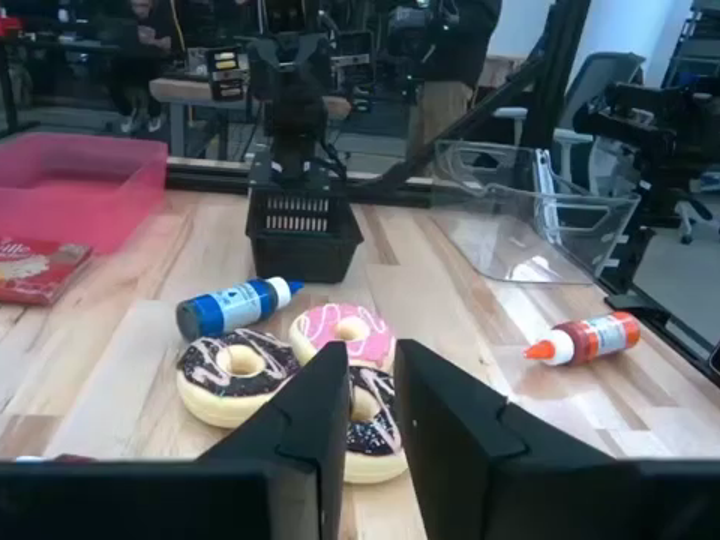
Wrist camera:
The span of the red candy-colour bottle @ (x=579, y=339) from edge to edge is 3.3 centimeters.
